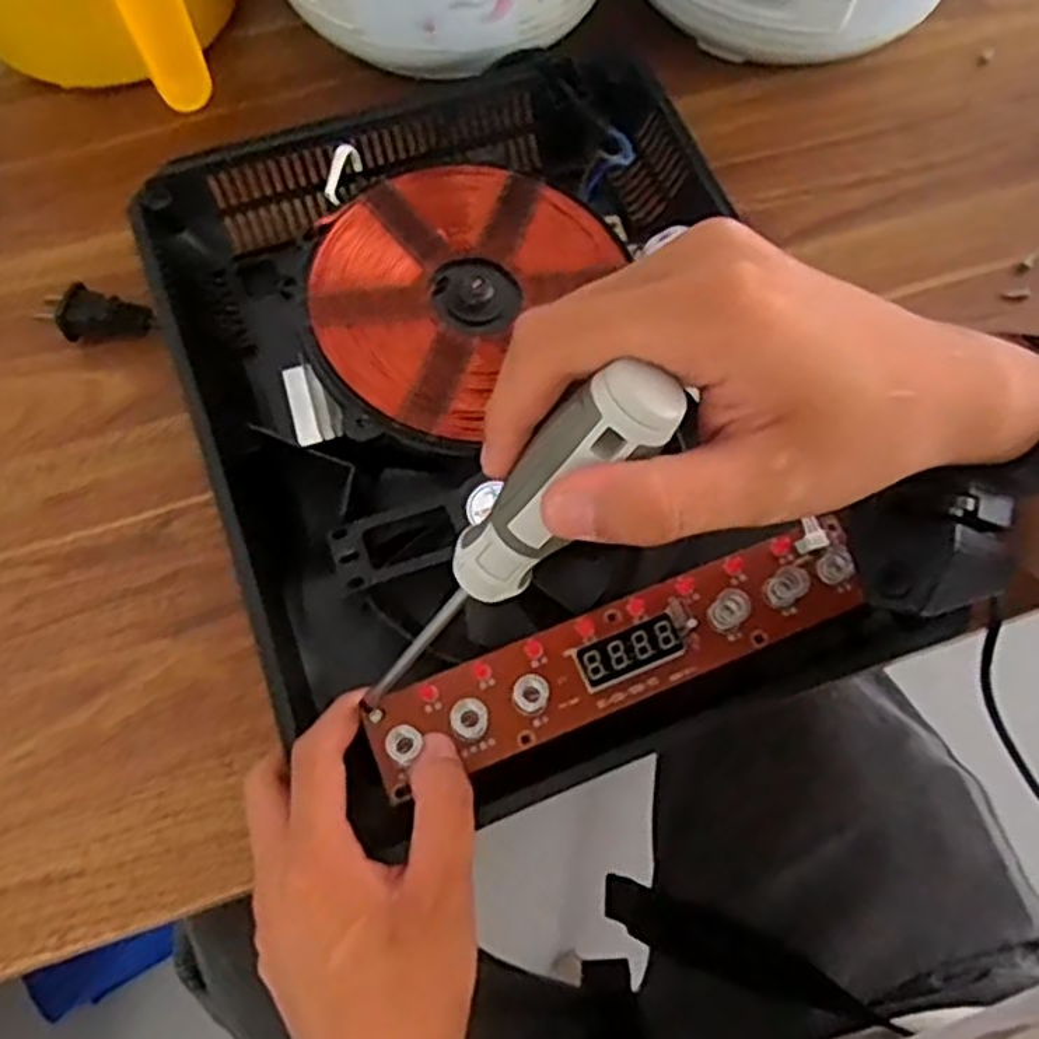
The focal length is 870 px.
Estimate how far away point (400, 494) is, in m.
0.38
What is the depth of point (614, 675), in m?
0.33
